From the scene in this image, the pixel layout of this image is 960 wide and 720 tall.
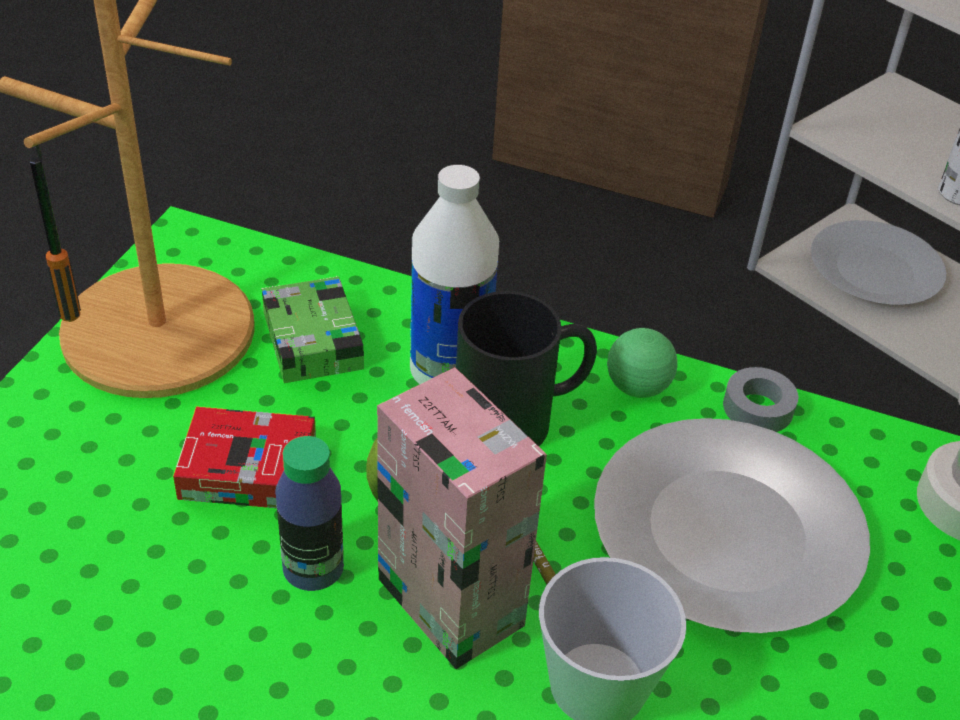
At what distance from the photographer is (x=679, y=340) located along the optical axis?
2048mm

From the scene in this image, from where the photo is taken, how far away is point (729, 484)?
980mm

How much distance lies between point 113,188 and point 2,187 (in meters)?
0.192

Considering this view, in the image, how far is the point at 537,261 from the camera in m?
2.176

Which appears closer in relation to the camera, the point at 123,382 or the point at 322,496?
the point at 322,496

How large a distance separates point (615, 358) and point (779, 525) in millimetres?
183

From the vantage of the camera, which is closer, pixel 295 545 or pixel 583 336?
pixel 295 545

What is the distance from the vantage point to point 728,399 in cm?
103.2

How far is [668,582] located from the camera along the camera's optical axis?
0.900 m

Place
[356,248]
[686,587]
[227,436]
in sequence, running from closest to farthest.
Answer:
[686,587] < [227,436] < [356,248]

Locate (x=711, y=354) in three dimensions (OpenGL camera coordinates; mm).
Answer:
(367, 9, -2027)

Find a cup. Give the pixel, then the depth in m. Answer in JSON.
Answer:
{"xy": [608, 636], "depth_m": 0.863}

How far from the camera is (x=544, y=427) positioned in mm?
995

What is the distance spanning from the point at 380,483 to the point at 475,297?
20.4 centimetres

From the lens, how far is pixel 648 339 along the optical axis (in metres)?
1.017

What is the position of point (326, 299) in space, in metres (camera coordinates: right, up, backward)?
(-0.129, 0.051, -1.075)

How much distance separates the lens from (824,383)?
1.992 m

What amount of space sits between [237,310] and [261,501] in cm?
20.8
